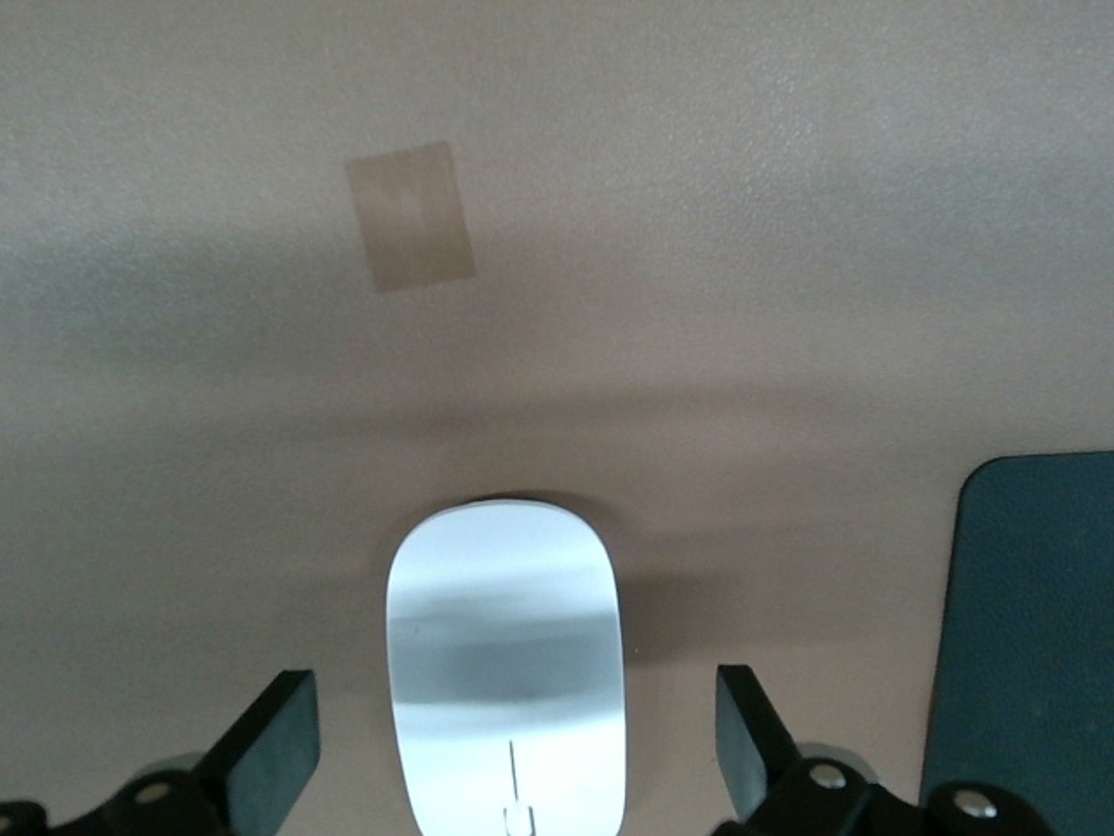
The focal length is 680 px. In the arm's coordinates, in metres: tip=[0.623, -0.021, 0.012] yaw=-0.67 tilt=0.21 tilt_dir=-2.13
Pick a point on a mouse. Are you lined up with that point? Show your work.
Mouse: at (509, 671)
Spot straight below the gripper: (520, 665)
Error right in the picture ≈ -0.003 m
Error up in the picture ≈ -0.001 m
Picture right, in the arm's axes = (cos(yaw), sin(yaw)) = (cos(-0.67), sin(-0.67)) = (0.784, -0.621)
Picture up, in the arm's axes = (-sin(yaw), cos(yaw)) = (0.621, 0.784)
Move = error right · picture right + error up · picture up = -0.003 · (0.784, -0.621) + (-0.001) · (0.621, 0.784) = (-0.003, 0.001) m
Goal = tip + move = (0.623, -0.021) + (-0.003, 0.001) = (0.620, -0.020) m
Length of the move = √((-0.003)² + 0.001²) = 0.003 m
Lined up (within 0.02 m)? 0.003 < 0.02, so yes
